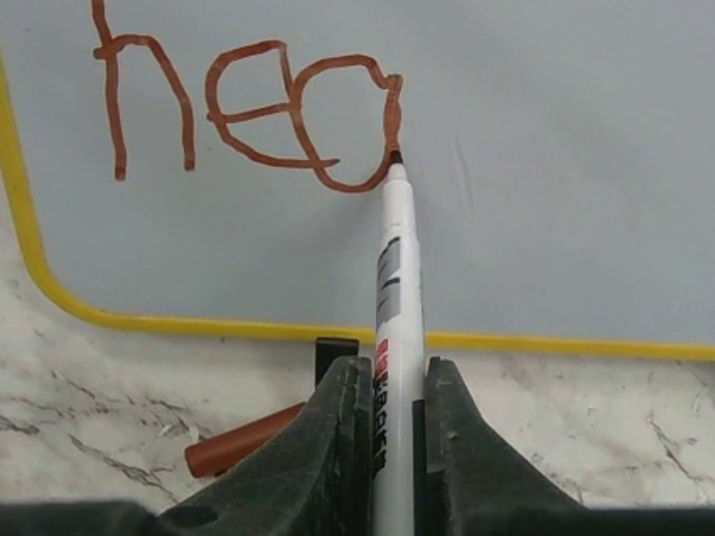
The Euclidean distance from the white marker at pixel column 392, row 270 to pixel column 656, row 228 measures 97 millimeters.
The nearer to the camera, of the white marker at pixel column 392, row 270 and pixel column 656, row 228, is the white marker at pixel column 392, row 270.
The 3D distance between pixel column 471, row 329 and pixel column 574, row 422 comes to 59 millimeters.
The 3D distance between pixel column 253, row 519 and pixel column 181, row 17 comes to 140 millimeters.
